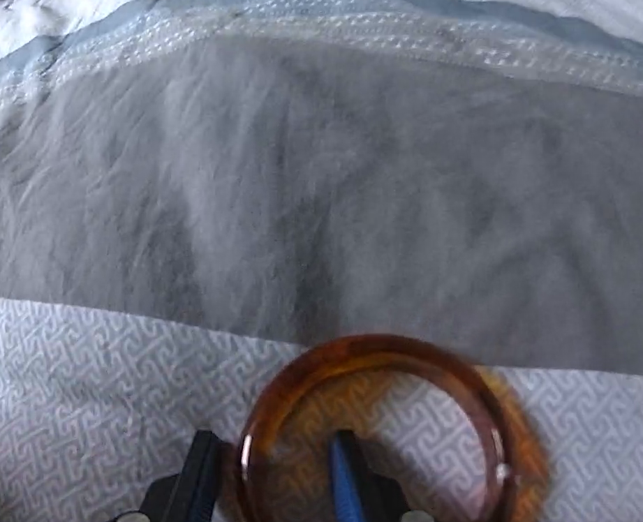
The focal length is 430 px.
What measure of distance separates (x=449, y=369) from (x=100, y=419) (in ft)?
0.33

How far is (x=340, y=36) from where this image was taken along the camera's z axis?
206 millimetres

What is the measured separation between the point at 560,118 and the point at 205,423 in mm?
191

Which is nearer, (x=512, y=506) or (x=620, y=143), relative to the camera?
(x=512, y=506)

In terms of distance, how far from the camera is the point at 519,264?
12.8 centimetres

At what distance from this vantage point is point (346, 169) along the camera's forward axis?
150mm

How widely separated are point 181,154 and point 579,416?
166 mm

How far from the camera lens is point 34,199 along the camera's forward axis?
16.2 centimetres

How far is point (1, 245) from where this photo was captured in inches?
5.92

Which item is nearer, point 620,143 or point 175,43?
point 620,143

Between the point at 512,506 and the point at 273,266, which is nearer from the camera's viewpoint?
the point at 512,506

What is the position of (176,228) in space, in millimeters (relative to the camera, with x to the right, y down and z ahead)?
(-49, -12, 141)

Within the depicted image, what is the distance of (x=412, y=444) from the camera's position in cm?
10.1

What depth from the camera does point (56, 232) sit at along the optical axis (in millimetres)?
148

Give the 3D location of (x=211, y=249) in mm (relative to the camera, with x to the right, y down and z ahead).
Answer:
(-35, -4, 135)

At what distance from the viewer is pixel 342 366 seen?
11.0cm

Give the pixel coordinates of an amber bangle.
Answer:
(426,364)

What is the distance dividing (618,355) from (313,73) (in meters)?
0.17
